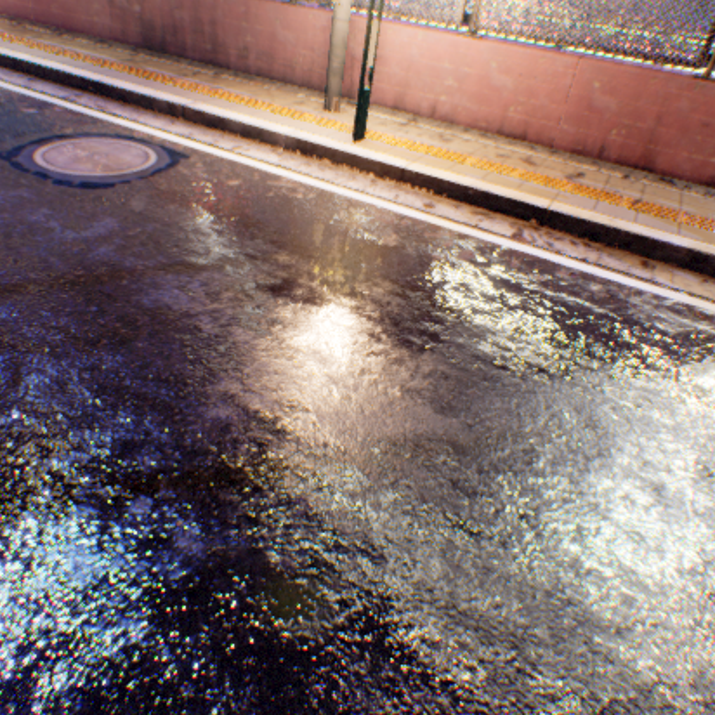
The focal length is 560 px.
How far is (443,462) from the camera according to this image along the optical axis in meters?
2.52

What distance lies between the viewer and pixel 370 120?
6.49 m

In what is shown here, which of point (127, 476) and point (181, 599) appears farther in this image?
point (127, 476)

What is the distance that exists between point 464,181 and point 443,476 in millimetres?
3432

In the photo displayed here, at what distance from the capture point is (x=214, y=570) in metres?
1.97

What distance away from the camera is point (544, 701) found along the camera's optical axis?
1.81m

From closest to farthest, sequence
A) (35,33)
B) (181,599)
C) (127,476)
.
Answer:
(181,599)
(127,476)
(35,33)

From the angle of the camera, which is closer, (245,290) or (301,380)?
(301,380)

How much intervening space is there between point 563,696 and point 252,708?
36.8 inches

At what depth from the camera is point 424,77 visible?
21.4ft

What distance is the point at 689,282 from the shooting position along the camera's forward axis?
4.37 metres

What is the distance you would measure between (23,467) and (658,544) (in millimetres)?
2517

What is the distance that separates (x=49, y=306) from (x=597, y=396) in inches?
119

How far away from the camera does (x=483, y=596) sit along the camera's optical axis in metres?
2.05

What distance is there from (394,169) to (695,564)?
4.04m

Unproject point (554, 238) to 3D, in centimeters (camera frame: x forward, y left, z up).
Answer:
(473, -168, 104)

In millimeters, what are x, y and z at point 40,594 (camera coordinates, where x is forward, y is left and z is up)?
(1822, 1008, -739)

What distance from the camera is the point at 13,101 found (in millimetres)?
5969

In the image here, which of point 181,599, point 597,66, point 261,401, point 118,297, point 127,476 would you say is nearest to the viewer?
point 181,599

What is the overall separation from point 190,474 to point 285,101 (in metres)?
5.84

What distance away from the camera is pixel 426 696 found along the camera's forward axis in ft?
5.80

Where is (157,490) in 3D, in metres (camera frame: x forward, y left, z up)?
(2.19, 0.78, -0.50)

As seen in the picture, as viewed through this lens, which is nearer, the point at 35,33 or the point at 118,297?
the point at 118,297
